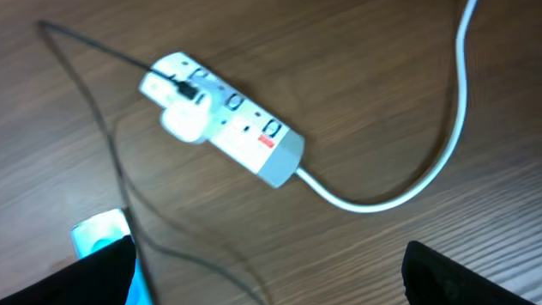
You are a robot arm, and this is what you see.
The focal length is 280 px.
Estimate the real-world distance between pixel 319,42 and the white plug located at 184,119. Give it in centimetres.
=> 19
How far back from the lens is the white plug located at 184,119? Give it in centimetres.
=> 29
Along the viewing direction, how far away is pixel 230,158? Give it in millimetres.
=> 343
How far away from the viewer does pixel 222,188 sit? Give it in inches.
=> 13
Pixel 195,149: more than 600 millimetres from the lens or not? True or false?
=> False
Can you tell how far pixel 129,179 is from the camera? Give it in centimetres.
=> 35
